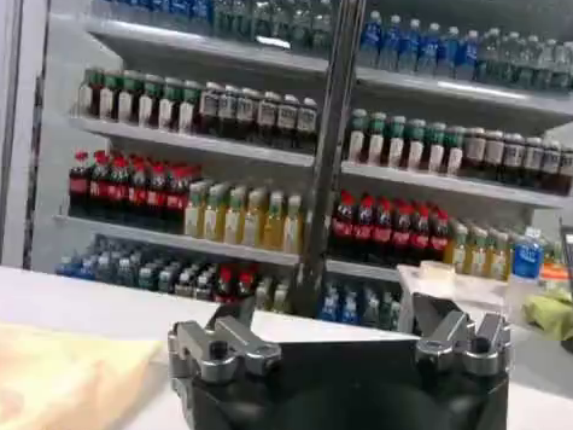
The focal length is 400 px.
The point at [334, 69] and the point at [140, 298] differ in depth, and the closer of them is the point at [140, 298].
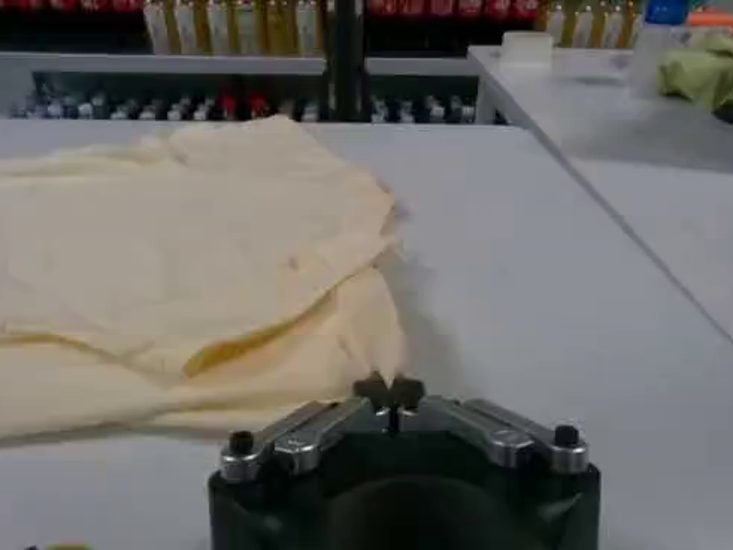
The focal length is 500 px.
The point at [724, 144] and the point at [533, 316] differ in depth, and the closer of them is the point at [533, 316].
